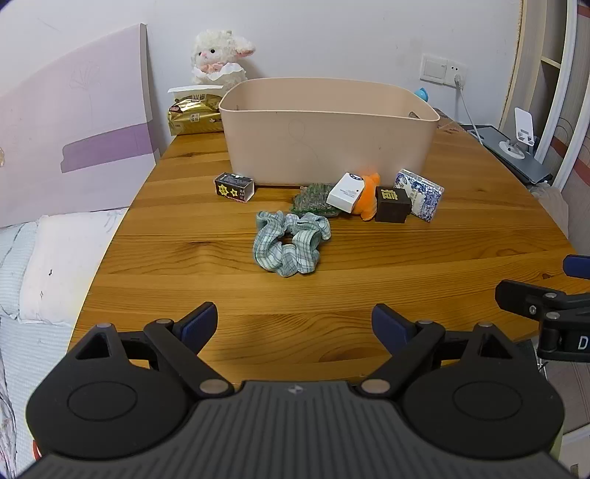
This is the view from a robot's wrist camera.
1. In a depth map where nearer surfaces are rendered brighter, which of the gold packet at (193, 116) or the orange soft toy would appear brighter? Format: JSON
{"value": "the orange soft toy"}
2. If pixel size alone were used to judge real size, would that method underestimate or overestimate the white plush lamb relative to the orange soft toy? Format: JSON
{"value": "underestimate"}
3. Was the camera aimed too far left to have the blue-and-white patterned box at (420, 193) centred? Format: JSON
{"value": "yes"}
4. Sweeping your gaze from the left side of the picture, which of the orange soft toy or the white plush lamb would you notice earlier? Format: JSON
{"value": "the white plush lamb"}
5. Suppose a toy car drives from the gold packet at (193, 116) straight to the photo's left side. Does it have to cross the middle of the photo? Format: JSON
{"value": "no"}
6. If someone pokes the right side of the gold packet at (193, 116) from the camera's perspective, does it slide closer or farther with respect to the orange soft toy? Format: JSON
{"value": "farther"}
